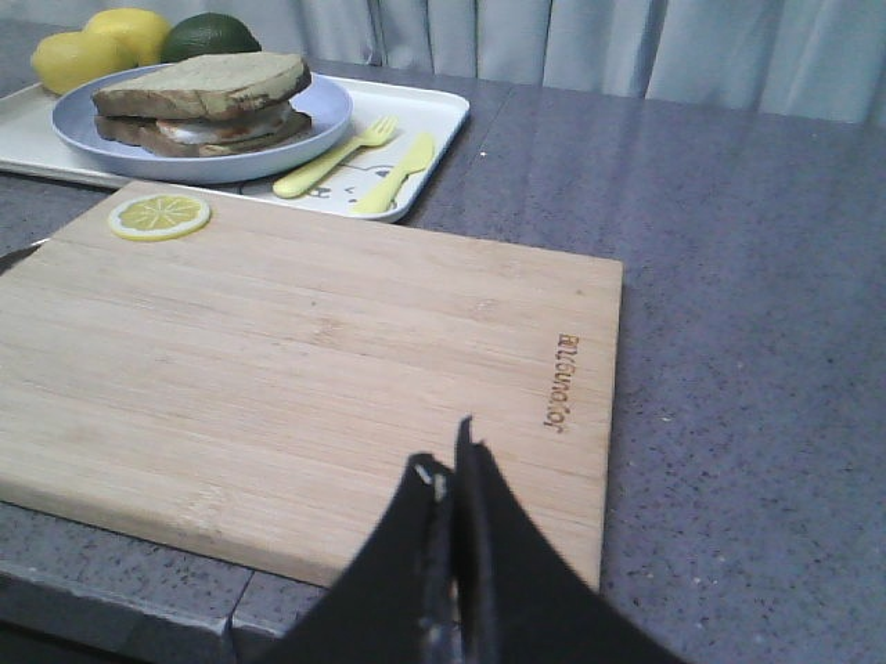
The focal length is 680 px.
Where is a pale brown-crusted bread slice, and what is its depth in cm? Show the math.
Pixel: (226, 86)
Edge pixels: (93, 93), (308, 81)
Size in the image = √((308 − 93)² + (93 − 81)²) = 215 px
True size ≈ 16.3 cm
Distance = focal length × true size / size in the image = 680 × 16.3 / 215 = 51.6 cm
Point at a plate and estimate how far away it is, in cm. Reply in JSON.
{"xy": [324, 100], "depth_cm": 61.7}
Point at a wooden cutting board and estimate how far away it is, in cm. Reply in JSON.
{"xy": [223, 390], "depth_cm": 30.5}
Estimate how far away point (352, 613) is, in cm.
7.0
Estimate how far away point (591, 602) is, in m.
0.071
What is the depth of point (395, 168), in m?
0.531
